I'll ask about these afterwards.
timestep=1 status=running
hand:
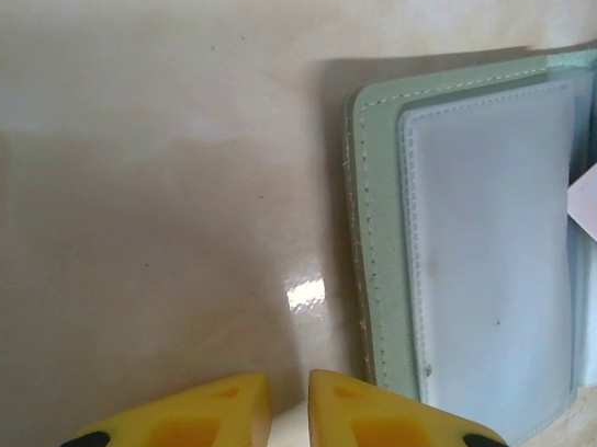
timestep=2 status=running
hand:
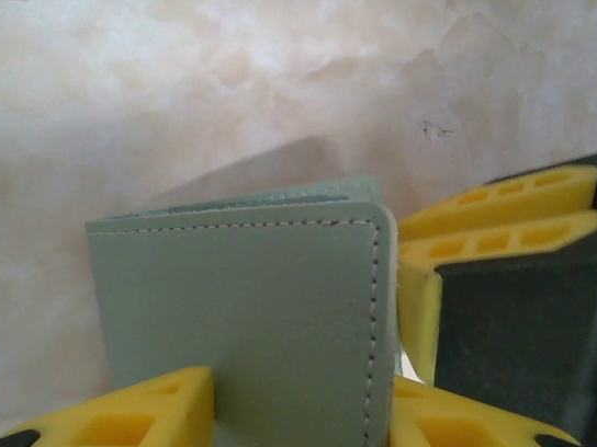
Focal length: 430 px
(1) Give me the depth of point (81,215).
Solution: 4.3 inches
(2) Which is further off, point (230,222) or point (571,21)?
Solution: point (571,21)
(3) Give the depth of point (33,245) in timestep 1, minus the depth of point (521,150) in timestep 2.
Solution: -5.0 inches
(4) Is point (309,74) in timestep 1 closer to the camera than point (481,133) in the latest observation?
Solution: yes
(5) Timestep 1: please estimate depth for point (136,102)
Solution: 2.7 inches
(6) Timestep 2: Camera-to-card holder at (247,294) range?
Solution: 3.2 inches
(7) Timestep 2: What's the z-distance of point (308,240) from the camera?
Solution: 2.8 inches
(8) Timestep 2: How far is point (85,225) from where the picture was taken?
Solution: 4.3 inches
